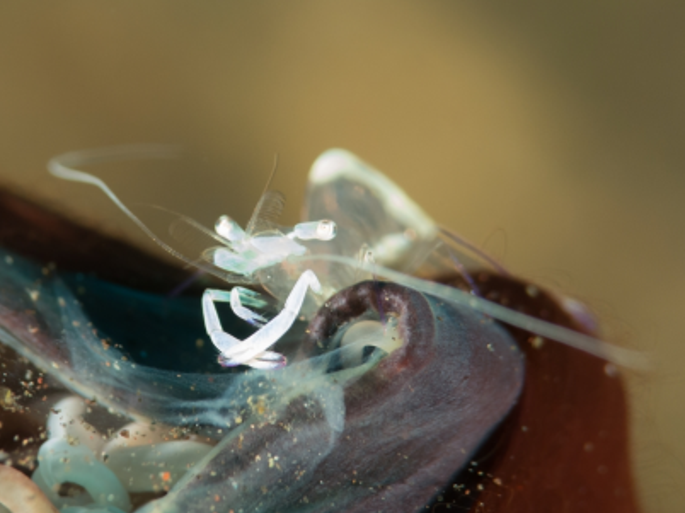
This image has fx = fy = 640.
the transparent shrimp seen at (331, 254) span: 2.3 cm.
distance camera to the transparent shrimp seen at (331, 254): 2.4 cm.
